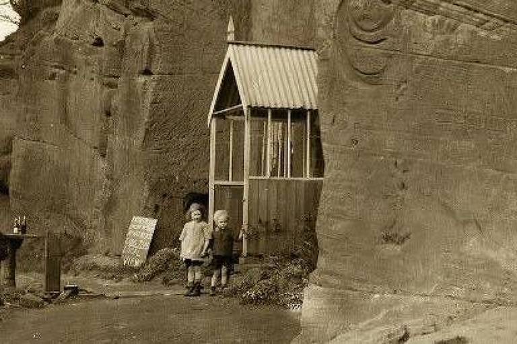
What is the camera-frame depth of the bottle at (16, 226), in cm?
1436.7
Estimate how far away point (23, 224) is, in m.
14.168
